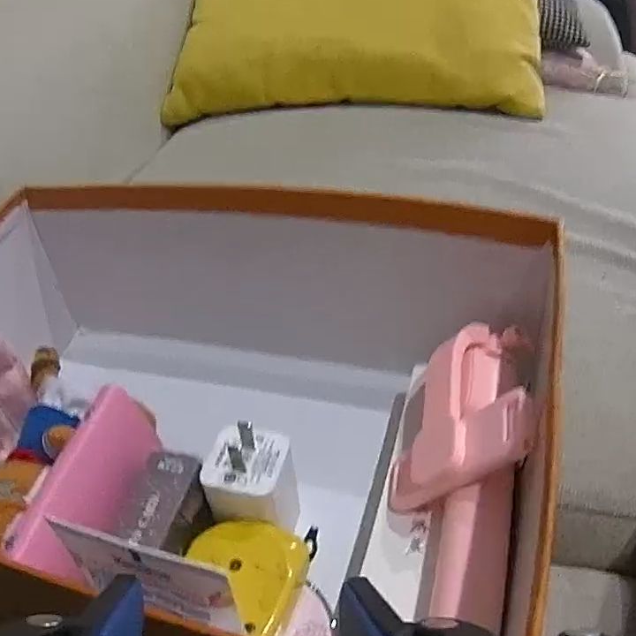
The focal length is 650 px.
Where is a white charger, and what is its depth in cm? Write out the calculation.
Location: (246, 473)
Edges: (245, 519), (259, 429)
Apparent size = sqrt((259 - 245)^2 + (519 - 429)^2) = 91 px
Physical size ≈ 3.3 cm
Distance = focal length * physical size / apparent size = 650 * 3.3 / 91 = 23.6 cm
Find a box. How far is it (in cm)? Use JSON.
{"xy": [291, 310], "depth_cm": 34.9}
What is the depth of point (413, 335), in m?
0.33
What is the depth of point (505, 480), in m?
0.21
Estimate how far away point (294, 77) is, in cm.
64.3
